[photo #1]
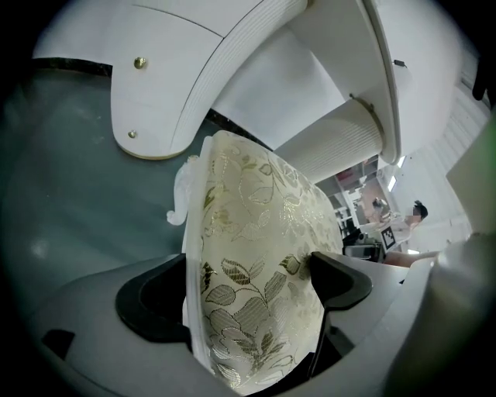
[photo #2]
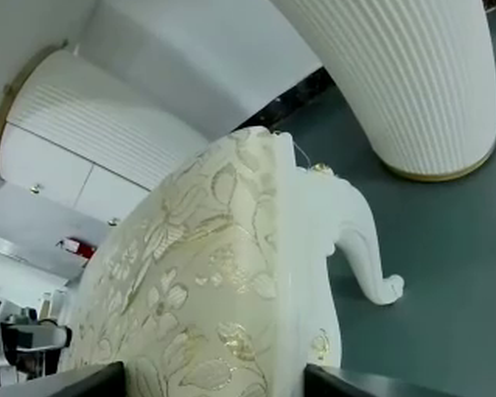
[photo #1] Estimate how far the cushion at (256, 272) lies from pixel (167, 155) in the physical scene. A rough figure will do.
20 in
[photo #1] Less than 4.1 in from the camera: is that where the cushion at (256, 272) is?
Yes
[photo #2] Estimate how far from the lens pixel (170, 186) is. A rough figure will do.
5 in
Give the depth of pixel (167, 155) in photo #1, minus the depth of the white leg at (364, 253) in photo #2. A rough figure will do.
7 in
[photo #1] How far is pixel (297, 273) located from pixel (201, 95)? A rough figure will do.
17 in
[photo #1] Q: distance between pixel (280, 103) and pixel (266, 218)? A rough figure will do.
32 in
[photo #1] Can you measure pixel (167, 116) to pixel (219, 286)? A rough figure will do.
16 in
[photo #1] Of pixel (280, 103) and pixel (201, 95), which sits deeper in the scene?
Pixel (280, 103)
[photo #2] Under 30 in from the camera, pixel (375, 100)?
Yes
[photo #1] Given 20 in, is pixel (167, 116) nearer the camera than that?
Yes
